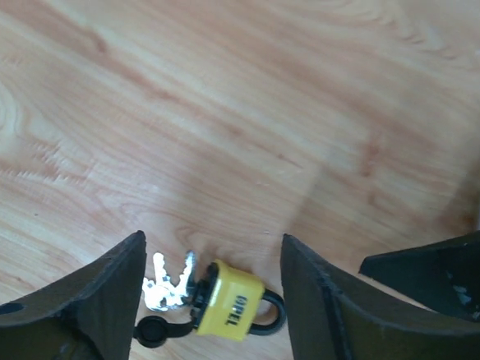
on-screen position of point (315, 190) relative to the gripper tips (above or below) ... above
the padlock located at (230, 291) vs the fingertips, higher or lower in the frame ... lower
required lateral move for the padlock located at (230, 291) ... right
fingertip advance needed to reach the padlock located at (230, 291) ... 19 millimeters
